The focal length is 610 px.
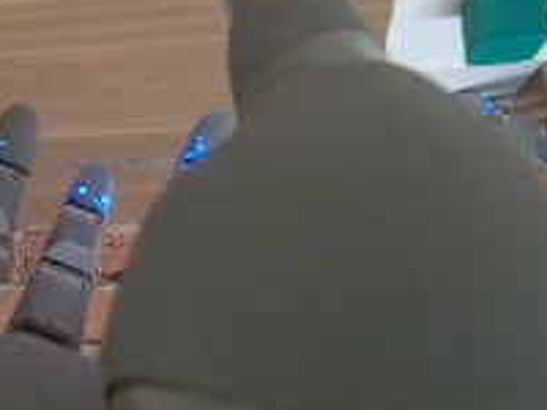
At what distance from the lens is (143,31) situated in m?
0.289

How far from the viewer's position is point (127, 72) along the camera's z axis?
32.8 cm

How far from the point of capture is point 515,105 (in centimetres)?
43.8

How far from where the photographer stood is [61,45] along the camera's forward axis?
291 mm

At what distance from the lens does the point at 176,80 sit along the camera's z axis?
1.136ft

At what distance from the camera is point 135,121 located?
15.87 inches

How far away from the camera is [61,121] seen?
38.9cm

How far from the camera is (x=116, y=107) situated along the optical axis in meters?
0.376
